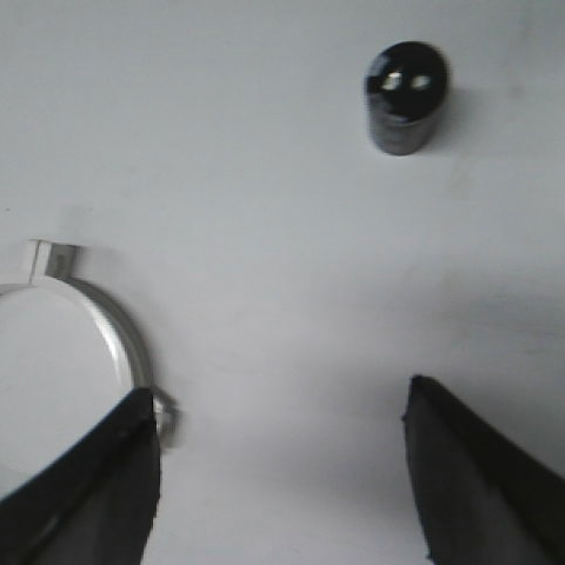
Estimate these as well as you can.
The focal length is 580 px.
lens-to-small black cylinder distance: 21.4 centimetres
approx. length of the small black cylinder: 4.7 centimetres
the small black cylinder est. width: 2.9 centimetres
